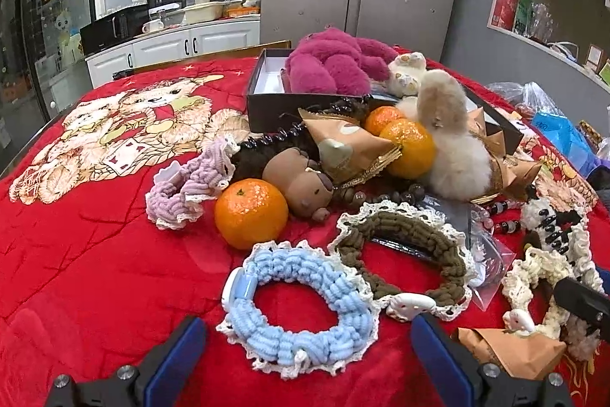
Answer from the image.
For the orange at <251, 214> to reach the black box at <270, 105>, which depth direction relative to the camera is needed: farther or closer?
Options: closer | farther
farther
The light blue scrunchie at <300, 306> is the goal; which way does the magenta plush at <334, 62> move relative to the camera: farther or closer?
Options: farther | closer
closer
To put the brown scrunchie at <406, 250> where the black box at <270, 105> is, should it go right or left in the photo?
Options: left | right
left
